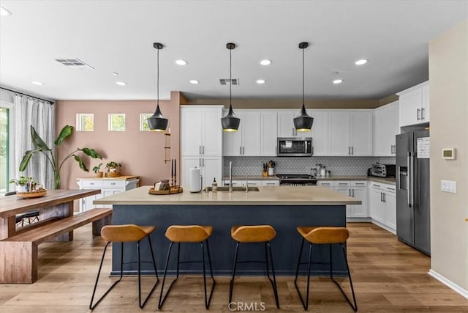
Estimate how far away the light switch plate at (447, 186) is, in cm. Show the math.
Edge pixels: (440, 186), (456, 186)
Actual size ≈ 17.0 cm
Size in the image = 456 - 440 = 16 px
Focal length ≈ 240 px
Distance = focal length × actual size / size in the image = 240 × 17.0 / 16 = 255.0 cm
